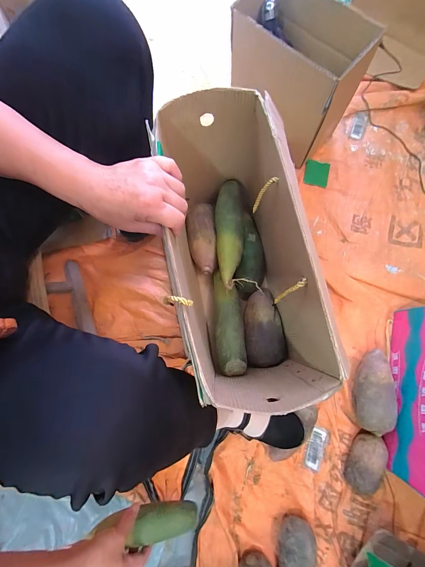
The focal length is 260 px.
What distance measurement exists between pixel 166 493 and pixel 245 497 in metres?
0.17

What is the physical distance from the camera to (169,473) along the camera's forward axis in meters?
0.56

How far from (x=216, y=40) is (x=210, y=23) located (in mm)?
56

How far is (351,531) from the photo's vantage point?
1.747 ft

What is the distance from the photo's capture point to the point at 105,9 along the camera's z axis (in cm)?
25.5

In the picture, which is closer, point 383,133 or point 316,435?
point 316,435

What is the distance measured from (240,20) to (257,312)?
0.56 meters

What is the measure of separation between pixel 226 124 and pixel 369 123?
603 mm

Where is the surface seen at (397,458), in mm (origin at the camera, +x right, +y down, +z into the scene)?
(356, 336, 497)

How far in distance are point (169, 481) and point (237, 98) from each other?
28.20 inches

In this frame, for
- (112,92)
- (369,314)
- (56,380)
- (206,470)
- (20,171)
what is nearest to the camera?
(56,380)

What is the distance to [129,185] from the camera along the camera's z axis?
0.880 ft

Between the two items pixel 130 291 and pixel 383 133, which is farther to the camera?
pixel 383 133

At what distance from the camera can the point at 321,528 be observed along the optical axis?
0.53 meters

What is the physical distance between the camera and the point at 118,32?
0.27m

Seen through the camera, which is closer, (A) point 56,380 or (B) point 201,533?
(A) point 56,380

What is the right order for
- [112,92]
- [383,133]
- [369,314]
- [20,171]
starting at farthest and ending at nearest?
[383,133] → [369,314] → [112,92] → [20,171]

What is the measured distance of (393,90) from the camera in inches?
28.78

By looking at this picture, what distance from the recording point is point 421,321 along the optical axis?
53.4 centimetres

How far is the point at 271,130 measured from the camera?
0.31 metres

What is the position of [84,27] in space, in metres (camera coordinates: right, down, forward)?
(-0.129, -0.258, 0.260)

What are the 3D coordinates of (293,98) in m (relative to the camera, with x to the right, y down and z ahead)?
(0.170, -0.386, 0.539)

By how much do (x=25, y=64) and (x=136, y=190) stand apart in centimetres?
19.5
